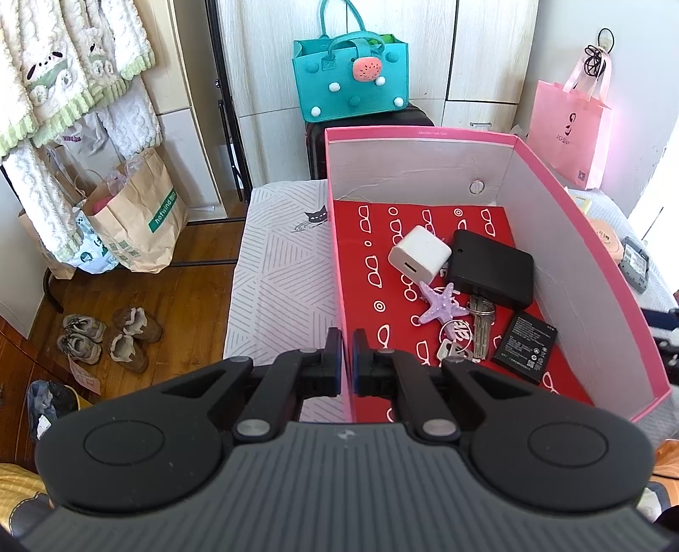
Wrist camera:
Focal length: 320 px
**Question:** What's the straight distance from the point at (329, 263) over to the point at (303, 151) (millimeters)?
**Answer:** 826 millimetres.

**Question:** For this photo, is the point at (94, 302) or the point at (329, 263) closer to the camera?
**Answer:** The point at (329, 263).

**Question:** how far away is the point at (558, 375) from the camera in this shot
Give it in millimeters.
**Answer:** 217 millimetres.

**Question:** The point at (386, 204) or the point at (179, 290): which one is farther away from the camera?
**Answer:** The point at (179, 290).

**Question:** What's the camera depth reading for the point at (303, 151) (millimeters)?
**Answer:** 1023 millimetres.

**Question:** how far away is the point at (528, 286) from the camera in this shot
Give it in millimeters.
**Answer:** 264 millimetres.

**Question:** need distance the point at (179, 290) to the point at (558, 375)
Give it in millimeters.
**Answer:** 1196 millimetres.

